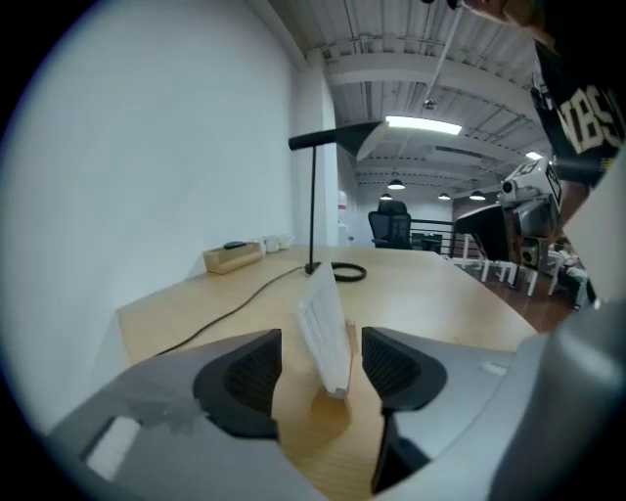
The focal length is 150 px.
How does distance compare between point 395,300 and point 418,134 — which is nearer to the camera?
point 395,300

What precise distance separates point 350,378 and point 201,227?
64.9 centimetres

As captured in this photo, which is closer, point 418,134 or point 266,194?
point 266,194

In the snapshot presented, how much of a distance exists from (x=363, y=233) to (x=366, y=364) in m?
5.25

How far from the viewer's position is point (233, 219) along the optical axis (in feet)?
2.07

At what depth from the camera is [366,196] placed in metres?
4.76

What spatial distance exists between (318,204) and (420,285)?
1.04 m

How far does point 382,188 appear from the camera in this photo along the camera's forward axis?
14.754ft

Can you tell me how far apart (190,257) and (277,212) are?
63.7 centimetres

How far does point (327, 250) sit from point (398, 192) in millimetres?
4838

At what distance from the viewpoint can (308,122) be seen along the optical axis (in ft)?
3.48

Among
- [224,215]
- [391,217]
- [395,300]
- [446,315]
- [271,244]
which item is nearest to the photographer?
[446,315]

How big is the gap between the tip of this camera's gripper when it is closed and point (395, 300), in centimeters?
26.4

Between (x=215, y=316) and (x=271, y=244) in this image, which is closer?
(x=215, y=316)

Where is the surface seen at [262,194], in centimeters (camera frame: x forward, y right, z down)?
(81.1, -32.5, -36.4)

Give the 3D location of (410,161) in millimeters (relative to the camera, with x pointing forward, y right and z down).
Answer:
(3673, 2843, -2882)

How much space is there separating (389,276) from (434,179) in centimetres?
554.0

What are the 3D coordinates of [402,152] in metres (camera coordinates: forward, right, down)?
(3.318, 2.370, -2.899)

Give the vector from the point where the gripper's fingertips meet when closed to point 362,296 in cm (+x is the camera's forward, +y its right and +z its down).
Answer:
(22.8, 9.8, 4.3)

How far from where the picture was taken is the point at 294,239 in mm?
1244

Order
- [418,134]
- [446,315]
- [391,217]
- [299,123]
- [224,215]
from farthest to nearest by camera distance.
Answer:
[418,134]
[391,217]
[299,123]
[224,215]
[446,315]

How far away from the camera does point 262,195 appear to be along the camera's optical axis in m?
0.82

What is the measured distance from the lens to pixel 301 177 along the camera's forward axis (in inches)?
47.53

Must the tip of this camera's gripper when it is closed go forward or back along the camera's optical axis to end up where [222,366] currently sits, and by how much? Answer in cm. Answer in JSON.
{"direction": "back", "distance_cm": 6.6}

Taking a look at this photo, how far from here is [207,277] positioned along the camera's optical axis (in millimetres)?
456

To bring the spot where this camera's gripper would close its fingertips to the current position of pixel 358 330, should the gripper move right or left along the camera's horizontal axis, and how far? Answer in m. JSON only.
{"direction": "right", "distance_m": 0.060}

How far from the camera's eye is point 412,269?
0.49 metres
